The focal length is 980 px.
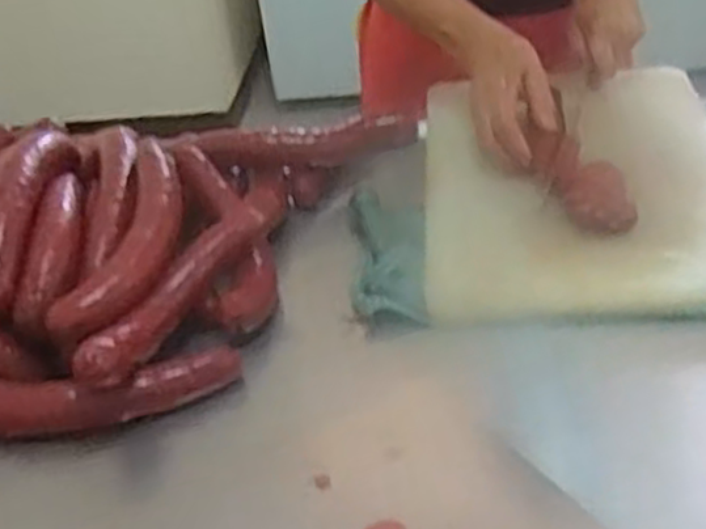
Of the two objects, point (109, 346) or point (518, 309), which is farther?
point (518, 309)

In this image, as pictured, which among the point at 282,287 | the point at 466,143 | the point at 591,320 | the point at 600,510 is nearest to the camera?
the point at 600,510

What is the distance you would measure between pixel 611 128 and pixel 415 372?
1.298ft

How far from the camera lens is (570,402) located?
2.457 ft

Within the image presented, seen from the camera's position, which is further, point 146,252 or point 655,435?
point 146,252

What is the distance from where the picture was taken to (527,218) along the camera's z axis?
2.926 feet

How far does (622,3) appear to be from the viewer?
1080mm

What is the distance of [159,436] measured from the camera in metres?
0.793

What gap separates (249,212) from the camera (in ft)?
2.889

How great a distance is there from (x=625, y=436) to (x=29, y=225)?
0.516 meters

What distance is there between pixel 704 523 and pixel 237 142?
58.0 centimetres

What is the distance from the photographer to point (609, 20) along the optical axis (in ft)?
3.540

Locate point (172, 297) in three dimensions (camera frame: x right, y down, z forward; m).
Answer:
(-0.150, 0.028, 0.822)

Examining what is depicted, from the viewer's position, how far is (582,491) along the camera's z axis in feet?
2.305

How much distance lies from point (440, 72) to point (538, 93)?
315 millimetres

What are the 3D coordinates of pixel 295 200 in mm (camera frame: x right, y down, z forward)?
(-60, -66, 1024)

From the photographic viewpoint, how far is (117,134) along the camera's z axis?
1.010 metres

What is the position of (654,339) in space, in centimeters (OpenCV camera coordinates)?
(23.9, 6.0, 77.2)

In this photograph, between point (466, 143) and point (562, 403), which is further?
point (466, 143)

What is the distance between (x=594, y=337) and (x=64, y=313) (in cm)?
42.2

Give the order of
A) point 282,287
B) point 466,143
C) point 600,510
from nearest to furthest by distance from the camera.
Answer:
point 600,510 → point 282,287 → point 466,143

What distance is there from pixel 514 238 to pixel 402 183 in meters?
0.161

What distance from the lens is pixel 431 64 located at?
4.150ft
